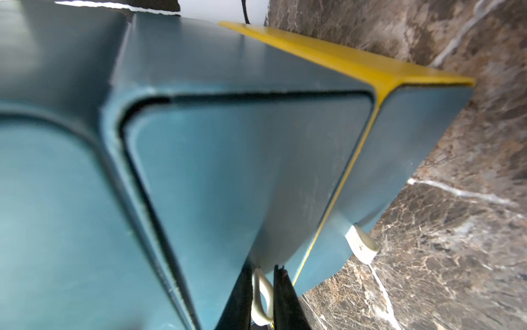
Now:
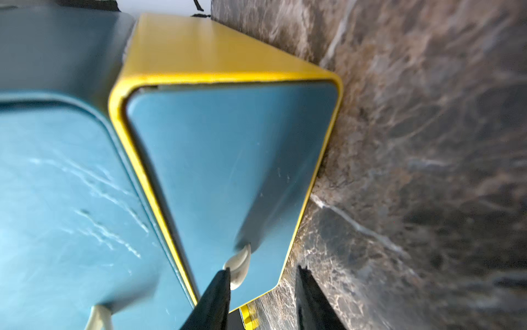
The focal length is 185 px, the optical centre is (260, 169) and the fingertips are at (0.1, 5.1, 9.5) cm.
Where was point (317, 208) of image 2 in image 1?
[407, 185]
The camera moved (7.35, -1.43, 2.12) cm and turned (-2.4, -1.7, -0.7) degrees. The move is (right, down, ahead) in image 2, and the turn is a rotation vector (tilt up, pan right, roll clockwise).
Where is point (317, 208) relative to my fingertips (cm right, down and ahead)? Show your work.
Same point in image 1: (407, 185)
Lens distortion: small
Without the rotation = (407, 185) rotated by (2.4, 1.7, 0.7) degrees = (416, 179)
Parallax in x = 416 - 317 = 99 px
Pixels from centre = 416 - 260 = 156 px
Depth = (focal length × move right - pixels from centre × move ahead) / parallax = (185 × 7.35 - 156 × 2.12) / 99 = (1359.75 - 330.72) / 99 = 1029.03 / 99 = 10.4 cm
Right of the camera ≈ 3.2 cm
Down from the camera ≈ 2.0 cm
From the fingertips = (right, down, depth) - fingertips = (3.2, 2.0, 10.4) - (0.1, 5.1, 9.5) = (3.1, -3.1, 0.9) cm
Between the fingers? no
